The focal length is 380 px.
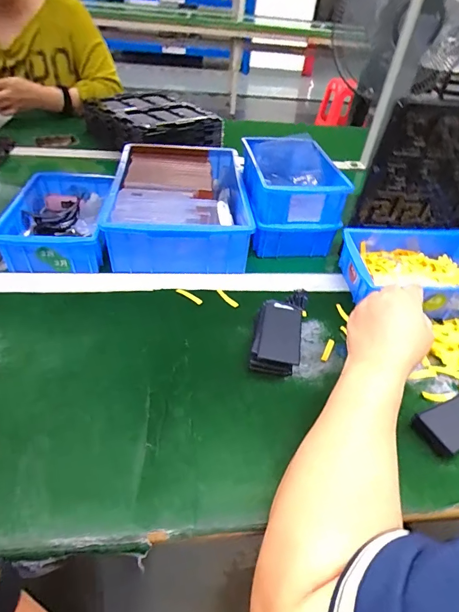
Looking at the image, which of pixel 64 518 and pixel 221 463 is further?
pixel 221 463

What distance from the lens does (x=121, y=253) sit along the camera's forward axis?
20.07 inches

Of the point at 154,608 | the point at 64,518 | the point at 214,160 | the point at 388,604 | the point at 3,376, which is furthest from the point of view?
the point at 154,608

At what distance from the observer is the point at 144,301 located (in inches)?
19.72

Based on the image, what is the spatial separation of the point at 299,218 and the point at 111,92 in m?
0.76

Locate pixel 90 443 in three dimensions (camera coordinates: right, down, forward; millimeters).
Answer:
(-130, 128, 354)

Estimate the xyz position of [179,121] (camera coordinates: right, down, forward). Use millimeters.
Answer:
(-110, -410, 830)

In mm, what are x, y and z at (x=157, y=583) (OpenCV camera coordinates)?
(-174, 675, 921)

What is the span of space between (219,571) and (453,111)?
3.456 ft

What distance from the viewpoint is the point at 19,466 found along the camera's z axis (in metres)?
0.33

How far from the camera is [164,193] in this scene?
0.56 metres

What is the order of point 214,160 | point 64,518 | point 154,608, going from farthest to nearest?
point 154,608 → point 214,160 → point 64,518

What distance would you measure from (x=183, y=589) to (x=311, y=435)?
83.8cm

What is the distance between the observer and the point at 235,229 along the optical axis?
0.49 m

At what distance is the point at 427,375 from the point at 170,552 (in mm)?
836

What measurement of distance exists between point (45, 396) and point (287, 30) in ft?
8.22

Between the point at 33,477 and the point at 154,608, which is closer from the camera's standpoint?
the point at 33,477

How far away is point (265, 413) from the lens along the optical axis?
394mm

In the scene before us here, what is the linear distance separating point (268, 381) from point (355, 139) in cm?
91.3

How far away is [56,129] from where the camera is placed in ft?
2.88

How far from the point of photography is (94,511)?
1.020ft

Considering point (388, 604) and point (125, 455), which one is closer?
point (388, 604)

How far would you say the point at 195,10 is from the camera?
2332 millimetres
